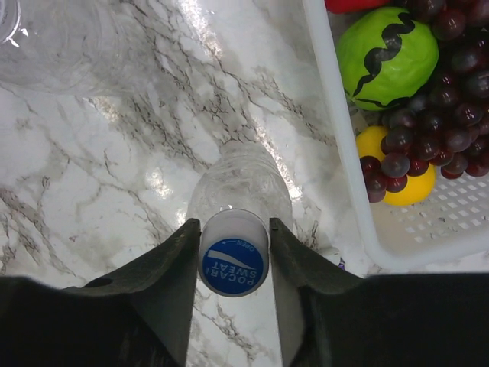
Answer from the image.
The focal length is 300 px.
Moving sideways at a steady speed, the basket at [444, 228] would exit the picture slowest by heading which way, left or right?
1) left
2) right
1

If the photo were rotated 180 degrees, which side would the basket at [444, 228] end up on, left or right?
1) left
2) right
1

